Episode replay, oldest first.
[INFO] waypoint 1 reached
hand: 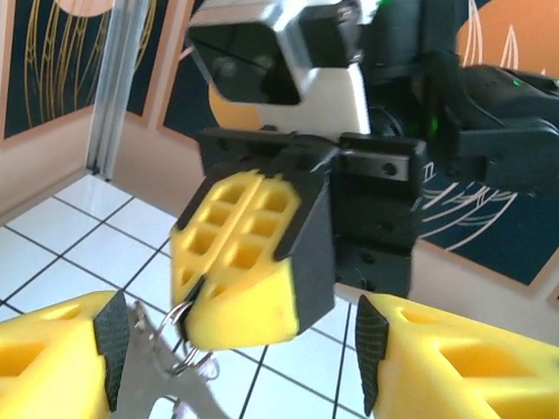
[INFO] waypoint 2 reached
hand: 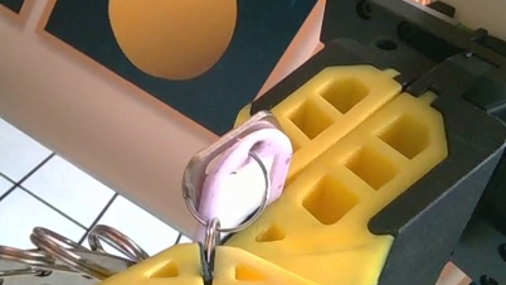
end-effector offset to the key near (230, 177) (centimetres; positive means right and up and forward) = [0.6, 1.2, 1.4]
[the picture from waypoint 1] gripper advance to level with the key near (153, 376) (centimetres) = 2.7
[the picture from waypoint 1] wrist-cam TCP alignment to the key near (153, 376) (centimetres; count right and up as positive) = [-2.8, -5.7]
